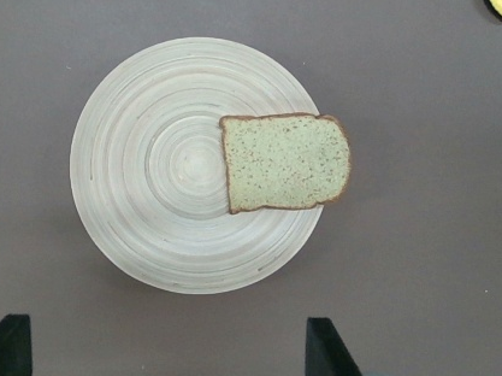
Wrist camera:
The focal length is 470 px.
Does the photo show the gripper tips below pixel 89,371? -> No.
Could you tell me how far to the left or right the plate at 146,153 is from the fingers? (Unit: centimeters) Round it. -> 5 cm to the left.
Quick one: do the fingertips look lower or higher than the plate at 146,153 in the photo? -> Lower.
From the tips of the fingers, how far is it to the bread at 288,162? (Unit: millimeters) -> 384 mm.
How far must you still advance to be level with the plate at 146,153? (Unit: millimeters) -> 397 mm.
